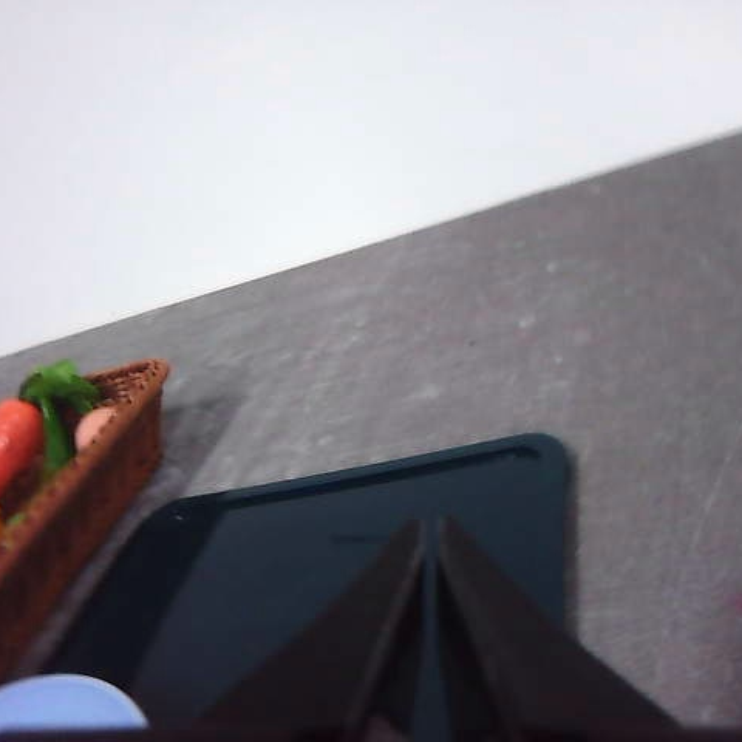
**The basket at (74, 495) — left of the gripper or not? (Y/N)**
Y

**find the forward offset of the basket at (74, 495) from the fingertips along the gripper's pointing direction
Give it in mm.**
That'd be 244 mm.

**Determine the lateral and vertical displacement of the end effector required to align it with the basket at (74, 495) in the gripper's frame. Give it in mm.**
Go 202 mm to the left and 141 mm down.

